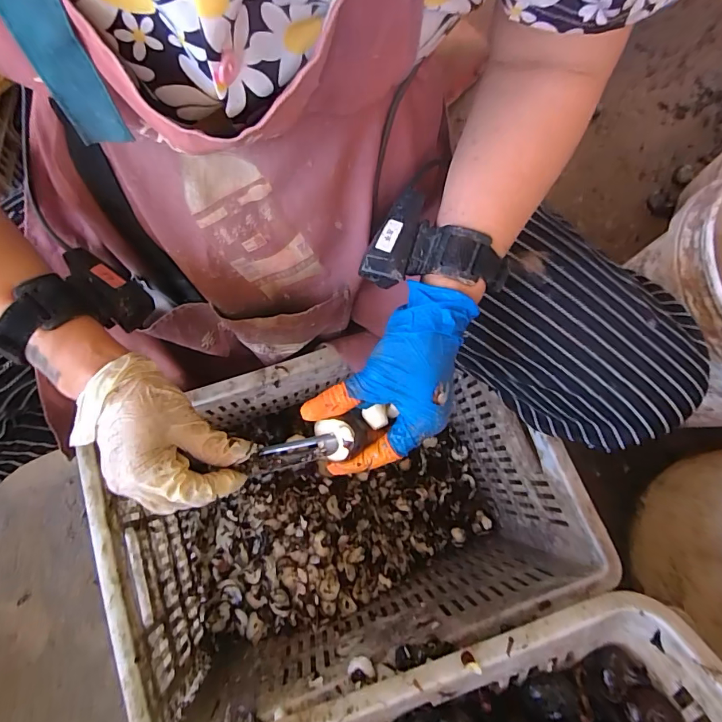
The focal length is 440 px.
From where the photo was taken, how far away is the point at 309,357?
1.520 feet

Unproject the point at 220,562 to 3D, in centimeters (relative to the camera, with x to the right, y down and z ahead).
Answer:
(-19.4, 27.4, 59.3)

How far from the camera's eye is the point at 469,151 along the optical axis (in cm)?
31.4

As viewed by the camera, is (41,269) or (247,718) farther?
(247,718)

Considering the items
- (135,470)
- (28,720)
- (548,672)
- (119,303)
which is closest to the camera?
(135,470)

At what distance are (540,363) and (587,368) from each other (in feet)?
0.117

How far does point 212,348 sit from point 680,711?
0.485 m

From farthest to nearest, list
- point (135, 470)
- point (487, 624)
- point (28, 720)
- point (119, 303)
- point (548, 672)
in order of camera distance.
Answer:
point (28, 720), point (487, 624), point (548, 672), point (119, 303), point (135, 470)

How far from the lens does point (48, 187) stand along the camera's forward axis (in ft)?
1.120

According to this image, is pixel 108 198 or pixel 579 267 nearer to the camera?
pixel 108 198

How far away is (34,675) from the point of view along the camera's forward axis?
0.597 m

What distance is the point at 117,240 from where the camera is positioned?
34.4 centimetres

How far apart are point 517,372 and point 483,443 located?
236 millimetres

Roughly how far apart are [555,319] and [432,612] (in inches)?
12.67

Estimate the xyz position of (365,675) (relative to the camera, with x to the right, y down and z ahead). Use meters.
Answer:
(0.002, 0.278, 0.400)

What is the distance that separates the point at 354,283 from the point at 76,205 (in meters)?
0.242

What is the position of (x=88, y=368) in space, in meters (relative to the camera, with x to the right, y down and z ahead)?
(-0.179, 0.005, 0.271)

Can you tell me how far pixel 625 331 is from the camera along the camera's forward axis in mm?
384

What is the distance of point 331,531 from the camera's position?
0.558m

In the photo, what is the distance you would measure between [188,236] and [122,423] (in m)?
0.146

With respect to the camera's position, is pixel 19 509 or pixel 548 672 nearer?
pixel 548 672

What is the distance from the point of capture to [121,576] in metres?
0.402

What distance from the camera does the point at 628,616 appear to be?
0.356 meters
